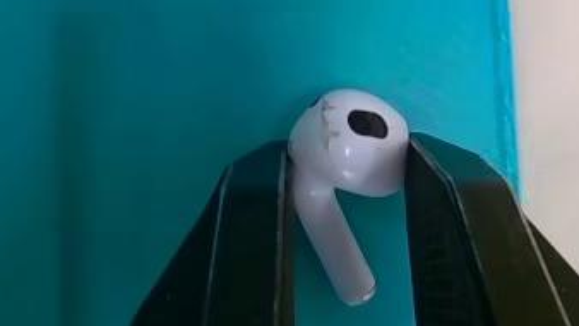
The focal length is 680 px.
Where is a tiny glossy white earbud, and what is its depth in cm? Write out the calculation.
Location: (346, 144)
Opposite edges: (330, 282), (355, 92)
Size in pixels = √((355 - 330)² + (282 - 92)²) = 192 px
Actual size ≈ 2.7 cm
Depth = focal length · actual size / size in pixels = 680 · 2.7 / 192 = 9.6 cm
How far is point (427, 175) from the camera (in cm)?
8.2
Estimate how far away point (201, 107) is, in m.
0.109
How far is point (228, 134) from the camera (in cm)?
10.9
